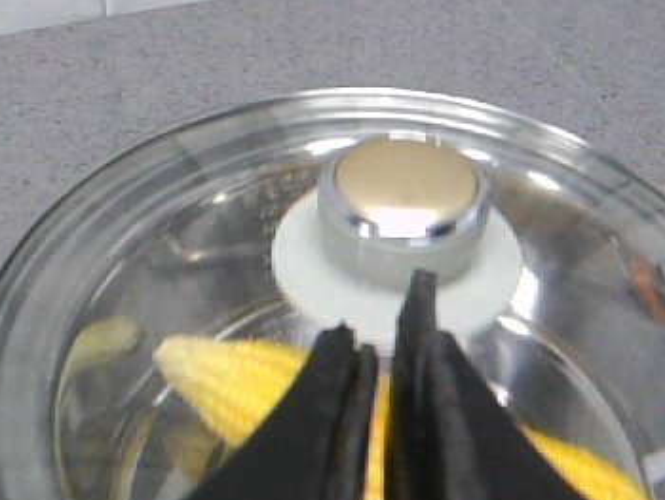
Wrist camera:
Would someone who claims the corn at pixel x=232, y=381 lies left of the image centre be mistaken? No
In a coordinate system for this image where y increases upward, would the lid knob at pixel x=401, y=200 get a lower y value than the corn at pixel x=232, y=381? No
If the arm slides the lid knob at pixel x=401, y=200 to the left in the image, does that move it away from or toward the corn at pixel x=232, y=381? Toward
